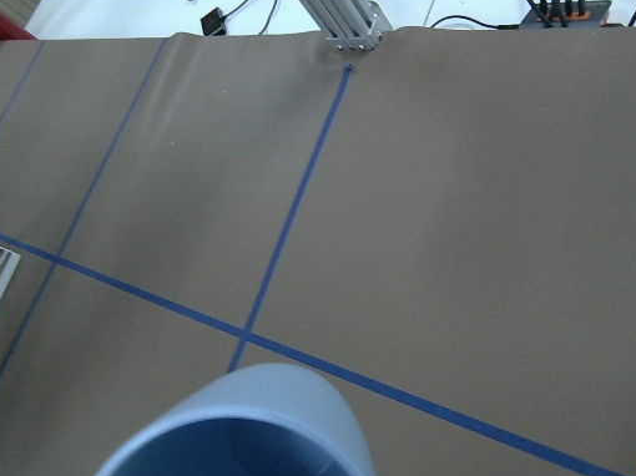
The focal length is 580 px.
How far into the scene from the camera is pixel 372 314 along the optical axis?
1.856ft

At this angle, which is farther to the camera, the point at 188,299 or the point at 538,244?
the point at 188,299

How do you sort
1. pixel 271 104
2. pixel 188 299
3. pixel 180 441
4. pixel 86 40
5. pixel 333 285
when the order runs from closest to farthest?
1. pixel 180 441
2. pixel 333 285
3. pixel 188 299
4. pixel 271 104
5. pixel 86 40

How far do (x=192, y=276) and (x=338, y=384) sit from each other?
0.252m

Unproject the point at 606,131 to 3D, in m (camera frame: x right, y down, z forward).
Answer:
(0.261, -0.096, 0.512)

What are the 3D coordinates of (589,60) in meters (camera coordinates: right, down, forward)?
(0.263, -0.172, 0.547)

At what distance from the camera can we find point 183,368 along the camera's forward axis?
663mm

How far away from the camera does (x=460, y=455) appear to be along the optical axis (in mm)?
476

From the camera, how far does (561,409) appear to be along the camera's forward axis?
0.450 metres

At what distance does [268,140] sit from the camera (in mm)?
733

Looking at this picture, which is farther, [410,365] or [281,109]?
[281,109]

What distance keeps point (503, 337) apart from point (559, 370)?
0.052m

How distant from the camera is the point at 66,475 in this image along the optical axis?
697 millimetres

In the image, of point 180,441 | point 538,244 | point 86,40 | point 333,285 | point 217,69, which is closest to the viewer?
point 180,441

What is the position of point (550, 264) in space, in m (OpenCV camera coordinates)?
(0.201, 0.023, 0.495)

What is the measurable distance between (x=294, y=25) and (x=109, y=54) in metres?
0.344

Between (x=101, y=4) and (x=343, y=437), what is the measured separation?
1425 mm

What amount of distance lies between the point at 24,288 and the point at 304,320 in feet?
1.699

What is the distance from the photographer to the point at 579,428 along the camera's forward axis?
43.9 centimetres

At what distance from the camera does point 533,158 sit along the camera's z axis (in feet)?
1.768

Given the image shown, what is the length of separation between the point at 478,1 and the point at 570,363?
53.2 centimetres

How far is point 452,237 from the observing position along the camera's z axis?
552mm

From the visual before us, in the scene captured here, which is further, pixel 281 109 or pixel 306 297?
pixel 281 109
